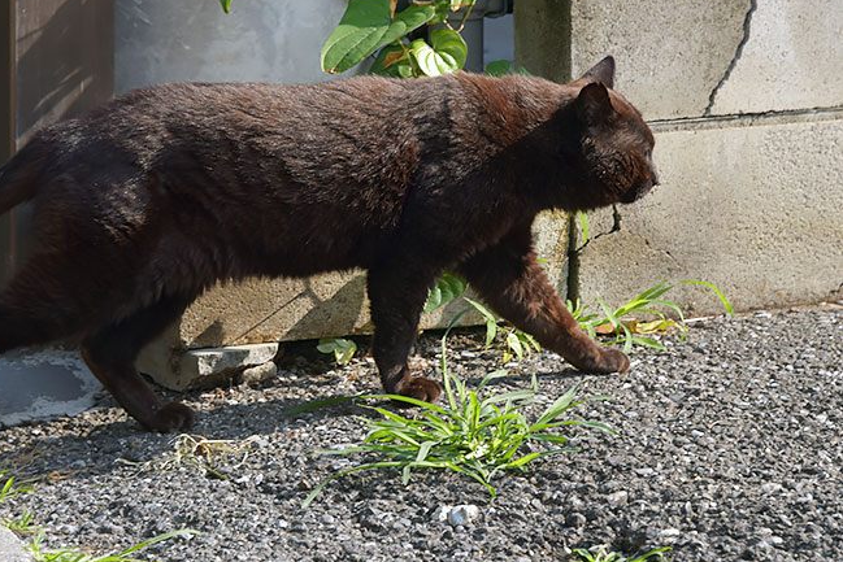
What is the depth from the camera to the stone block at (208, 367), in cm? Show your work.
Edges: (139, 369), (275, 366)
Actual size across the line of sight ≈ 36.7 cm
Size in pixels = √((275 − 139)² + (369 − 366)²) = 136 px
Focal length ≈ 2920 px
Distance from the camera = focal length × actual size / size in pixels = 2920 × 36.7 / 136 = 788.0 cm
